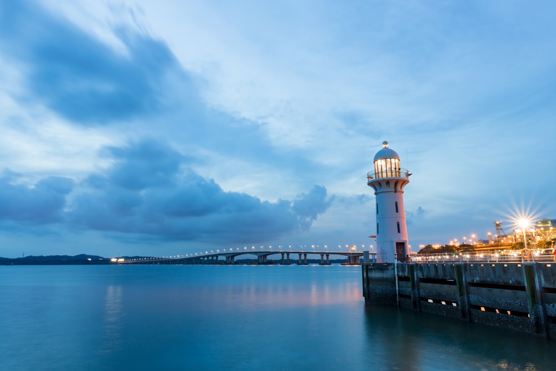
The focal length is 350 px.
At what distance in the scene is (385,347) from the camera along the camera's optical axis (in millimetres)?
22875

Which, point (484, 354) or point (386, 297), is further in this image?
point (386, 297)

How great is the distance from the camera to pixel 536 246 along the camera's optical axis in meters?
60.9

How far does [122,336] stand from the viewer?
28250mm

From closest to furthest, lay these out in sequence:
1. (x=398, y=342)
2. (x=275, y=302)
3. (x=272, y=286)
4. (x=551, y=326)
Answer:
(x=551, y=326) < (x=398, y=342) < (x=275, y=302) < (x=272, y=286)

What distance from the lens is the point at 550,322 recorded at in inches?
728

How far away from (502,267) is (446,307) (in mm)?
7447

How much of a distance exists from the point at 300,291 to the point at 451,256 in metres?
39.0

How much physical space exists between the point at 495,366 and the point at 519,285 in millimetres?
5175

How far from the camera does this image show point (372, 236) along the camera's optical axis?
54.2m

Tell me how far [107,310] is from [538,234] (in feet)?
267

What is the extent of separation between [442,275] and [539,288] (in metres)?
8.54

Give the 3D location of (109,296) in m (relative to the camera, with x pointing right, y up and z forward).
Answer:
(-27.89, -18.44, 58.38)

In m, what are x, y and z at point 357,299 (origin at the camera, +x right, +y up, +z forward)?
(10.89, -15.56, 48.06)

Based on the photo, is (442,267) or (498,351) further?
(442,267)

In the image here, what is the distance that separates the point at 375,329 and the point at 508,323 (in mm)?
9360

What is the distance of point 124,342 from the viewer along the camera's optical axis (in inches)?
1033

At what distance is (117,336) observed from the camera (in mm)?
28250

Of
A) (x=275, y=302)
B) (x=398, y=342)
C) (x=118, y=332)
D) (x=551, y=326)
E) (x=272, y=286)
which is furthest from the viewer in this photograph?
(x=272, y=286)

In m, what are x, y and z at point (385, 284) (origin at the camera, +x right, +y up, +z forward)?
(10.57, -9.77, 34.75)

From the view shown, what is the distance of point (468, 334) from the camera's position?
22828 mm

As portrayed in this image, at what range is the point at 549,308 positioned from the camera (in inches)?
728

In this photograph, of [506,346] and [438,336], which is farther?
[438,336]
